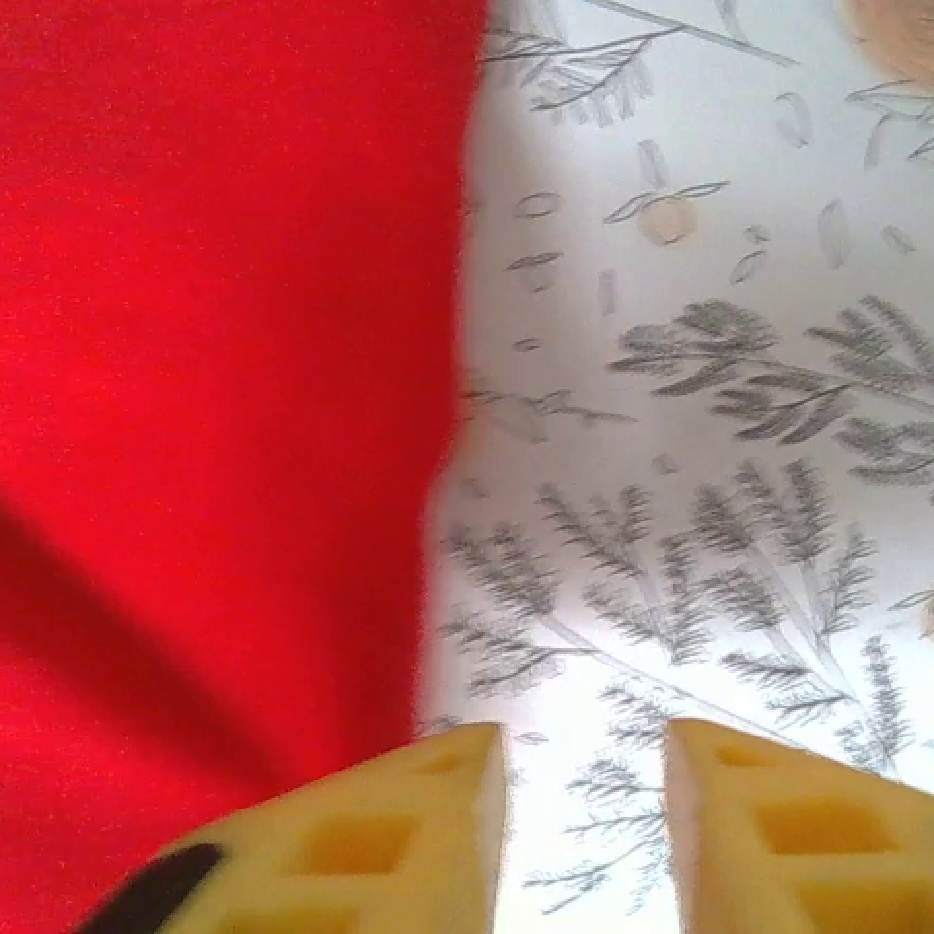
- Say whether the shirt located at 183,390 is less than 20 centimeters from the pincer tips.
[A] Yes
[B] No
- A
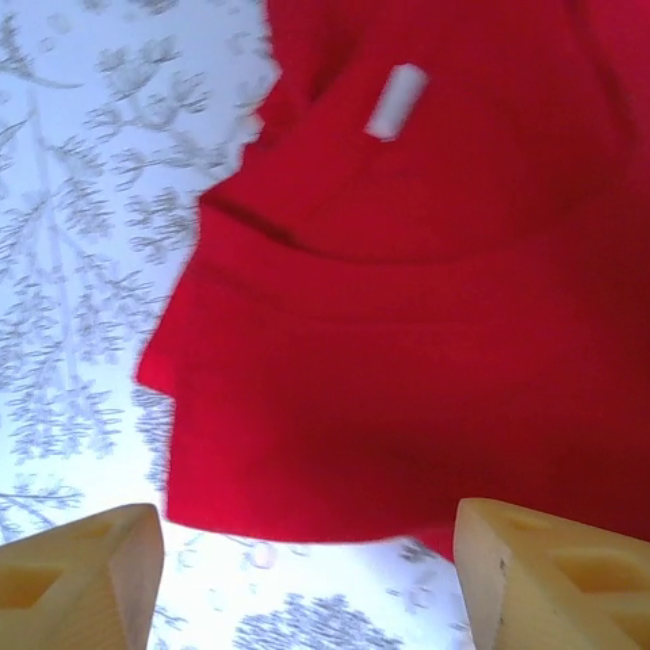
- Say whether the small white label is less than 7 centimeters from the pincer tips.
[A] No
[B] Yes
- A
